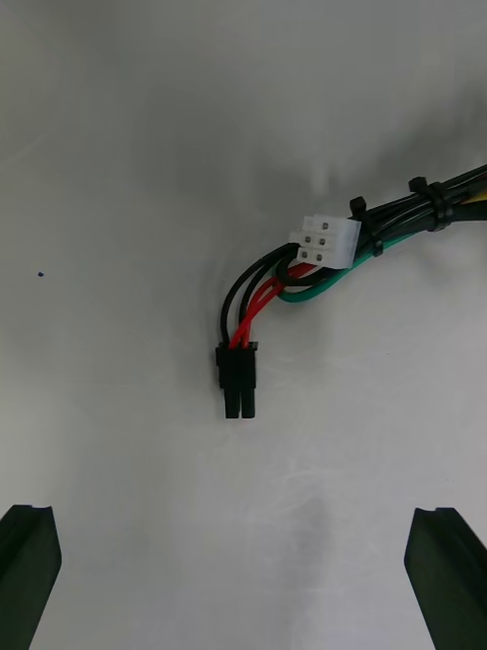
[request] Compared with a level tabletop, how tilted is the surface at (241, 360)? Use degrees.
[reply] Approx. 9°
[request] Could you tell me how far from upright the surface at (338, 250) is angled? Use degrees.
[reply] Approx. 49°
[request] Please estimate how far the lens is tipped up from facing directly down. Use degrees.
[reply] Approx. 13°
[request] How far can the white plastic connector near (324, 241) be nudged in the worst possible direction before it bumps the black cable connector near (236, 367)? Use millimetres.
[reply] Approx. 34 mm
